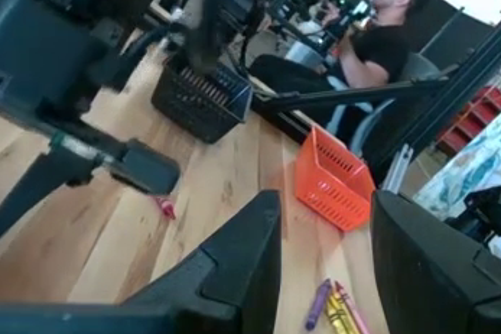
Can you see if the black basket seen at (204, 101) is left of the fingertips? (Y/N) Y.
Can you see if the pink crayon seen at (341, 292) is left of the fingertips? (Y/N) N.
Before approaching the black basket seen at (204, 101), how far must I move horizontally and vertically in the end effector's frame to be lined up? 10.8 centimetres to the left; 9.3 centimetres down.
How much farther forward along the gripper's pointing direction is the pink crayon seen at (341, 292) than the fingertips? 30.1 centimetres.
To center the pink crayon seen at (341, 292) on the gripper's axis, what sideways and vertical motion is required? 4.2 centimetres to the right; 26.5 centimetres down.
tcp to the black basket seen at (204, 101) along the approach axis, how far 41.2 centimetres.
